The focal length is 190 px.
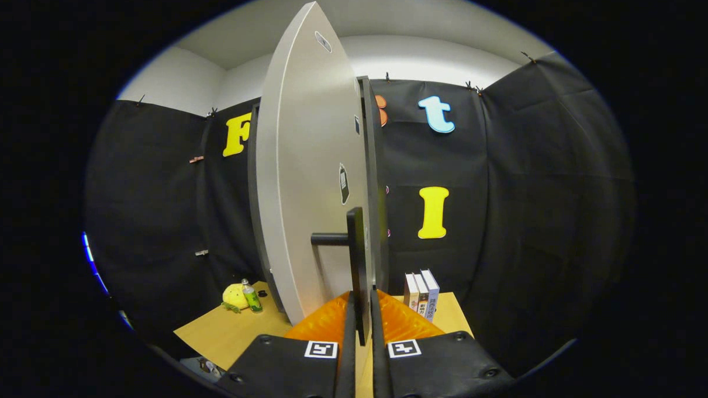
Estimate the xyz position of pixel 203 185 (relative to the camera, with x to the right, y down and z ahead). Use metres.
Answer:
(-0.952, -0.117, 0.940)

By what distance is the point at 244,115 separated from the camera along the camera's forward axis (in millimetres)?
926

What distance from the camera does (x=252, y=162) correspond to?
1.598 ft

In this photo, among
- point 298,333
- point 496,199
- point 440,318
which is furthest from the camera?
point 496,199

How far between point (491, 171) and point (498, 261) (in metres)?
0.553

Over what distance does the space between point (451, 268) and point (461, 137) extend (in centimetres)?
81.7

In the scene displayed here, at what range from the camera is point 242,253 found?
3.096ft

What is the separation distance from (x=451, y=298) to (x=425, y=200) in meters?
0.545

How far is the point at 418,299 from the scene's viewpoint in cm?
46.8

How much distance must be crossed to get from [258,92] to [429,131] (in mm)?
1079

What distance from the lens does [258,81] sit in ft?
3.122

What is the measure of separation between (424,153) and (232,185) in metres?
1.056

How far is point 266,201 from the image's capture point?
4.13 inches

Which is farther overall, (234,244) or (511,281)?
(234,244)

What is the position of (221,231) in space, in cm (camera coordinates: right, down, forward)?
(-81.1, 20.7, 95.1)

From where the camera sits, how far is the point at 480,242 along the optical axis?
86.7cm

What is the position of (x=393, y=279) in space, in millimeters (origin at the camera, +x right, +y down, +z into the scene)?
(214, 501, 940)

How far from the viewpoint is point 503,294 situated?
2.179 feet

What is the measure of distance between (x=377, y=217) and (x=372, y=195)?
0.054m

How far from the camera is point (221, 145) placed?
0.955 meters

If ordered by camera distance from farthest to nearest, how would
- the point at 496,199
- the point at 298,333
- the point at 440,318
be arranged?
the point at 496,199
the point at 440,318
the point at 298,333

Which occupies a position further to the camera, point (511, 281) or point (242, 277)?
point (242, 277)
